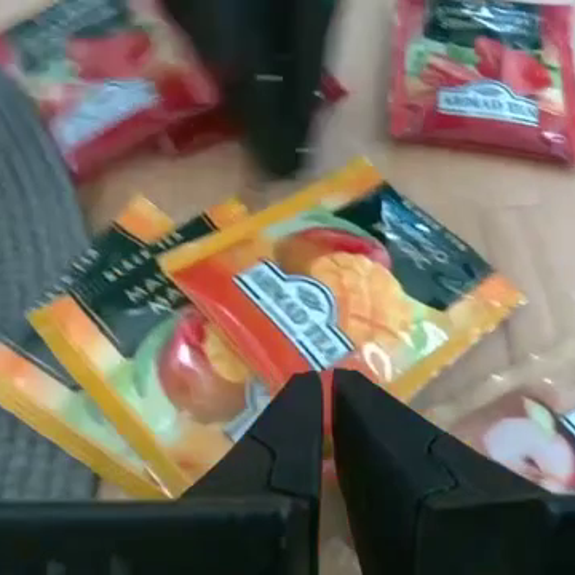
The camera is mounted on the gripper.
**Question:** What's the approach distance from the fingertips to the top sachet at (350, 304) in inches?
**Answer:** 1.1

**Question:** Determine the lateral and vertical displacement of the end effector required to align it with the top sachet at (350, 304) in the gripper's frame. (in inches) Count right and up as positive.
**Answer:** (+0.4, +0.3)

